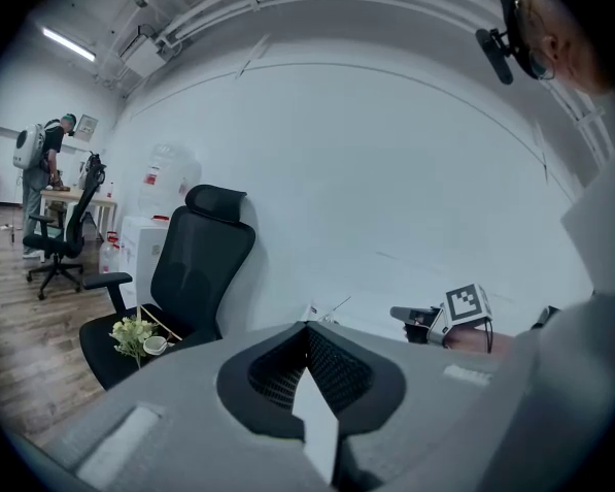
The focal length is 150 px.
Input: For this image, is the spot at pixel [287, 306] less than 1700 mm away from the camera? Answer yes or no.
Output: Yes
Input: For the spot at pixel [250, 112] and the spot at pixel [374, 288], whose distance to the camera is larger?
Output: The spot at pixel [250, 112]
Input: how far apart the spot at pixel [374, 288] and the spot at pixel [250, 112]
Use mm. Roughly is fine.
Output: 1216 mm
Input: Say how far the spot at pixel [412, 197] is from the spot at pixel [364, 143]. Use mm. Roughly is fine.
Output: 340 mm
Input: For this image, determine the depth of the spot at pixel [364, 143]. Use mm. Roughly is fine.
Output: 641 mm
